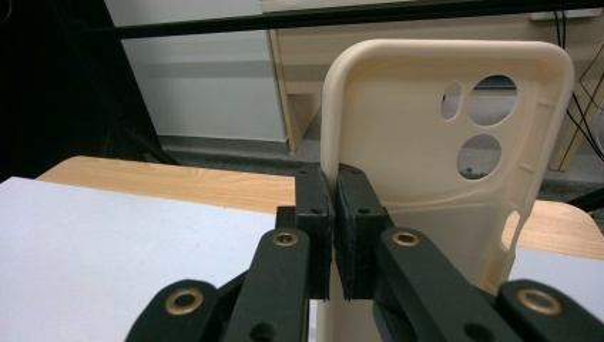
Quick one: depth of the spot at (x=275, y=86)? Measure in centimeters.
Answer: 141.7 centimetres from the camera.
How far from the camera would you say the spot at (x=103, y=34) is? Measure in centimeters.
Answer: About 118.7 centimetres from the camera.
What's the range from the camera to the spot at (x=54, y=154)? Measure in centimeters.
Answer: Roughly 127.2 centimetres.
Measure the straight-line distance from the spot at (x=54, y=154) to the spot at (x=202, y=188). Measure in centimeters.
Answer: Around 120.6 centimetres.
